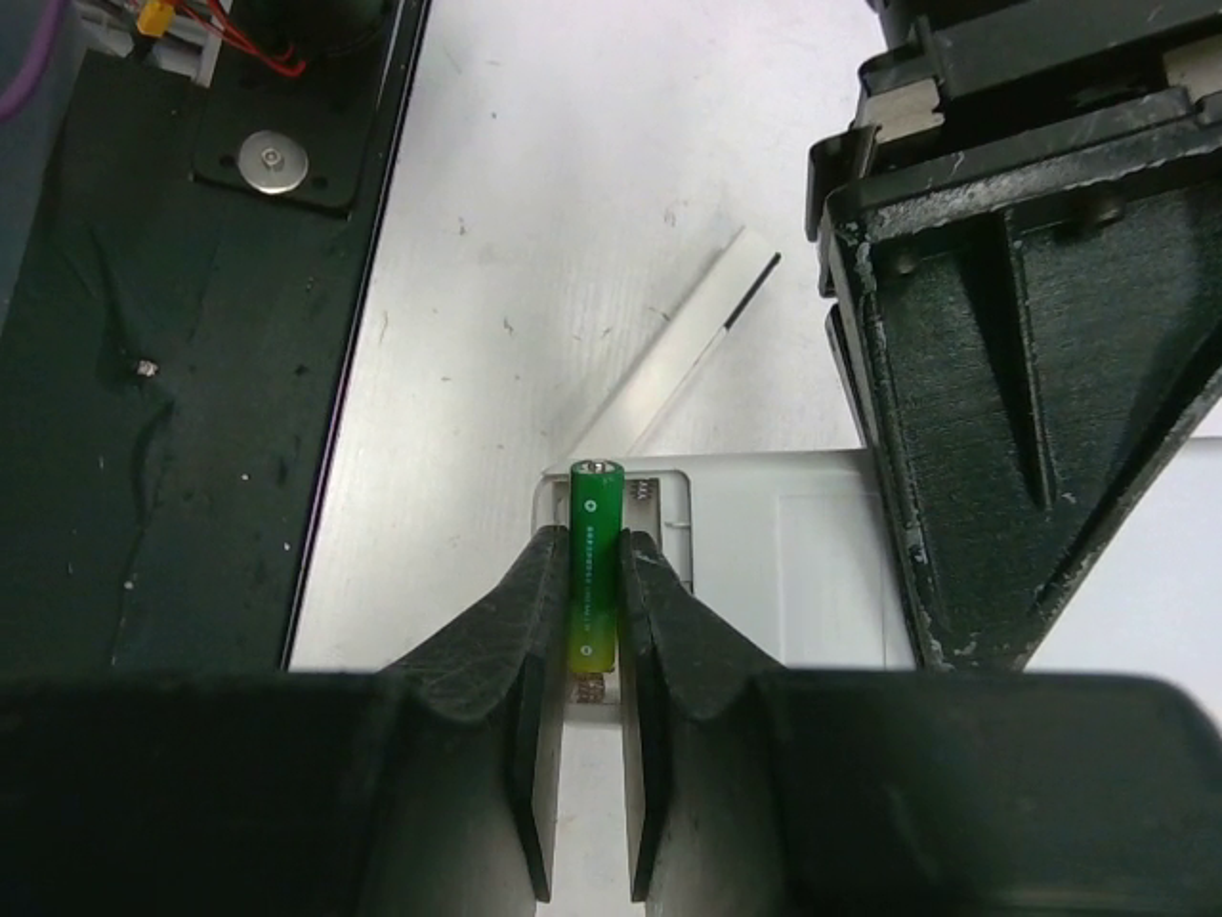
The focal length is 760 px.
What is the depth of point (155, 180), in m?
0.326
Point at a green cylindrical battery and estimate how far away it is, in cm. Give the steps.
Pixel: (596, 482)
Edge pixels: (596, 461), (596, 671)
Apparent size = 671 - 461 = 210 px
Actual size ≈ 4.0 cm
Depth = focal length × actual size / apparent size = 760 × 4.0 / 210 = 14.5 cm
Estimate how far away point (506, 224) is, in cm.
36.5
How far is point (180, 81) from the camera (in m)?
0.334
